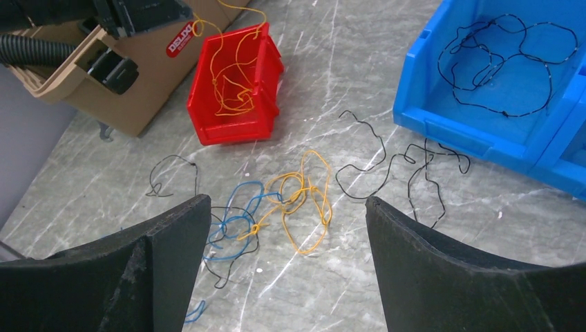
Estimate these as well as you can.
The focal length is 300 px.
Consider the red bin at 255,98. Is the blue bin at 487,136 to its right or its left in the image?
(A) right
(B) left
A
If the gripper were moved 4 in forward, would its fingertips stop short of the blue bin at 487,136?
(A) Yes
(B) No
A
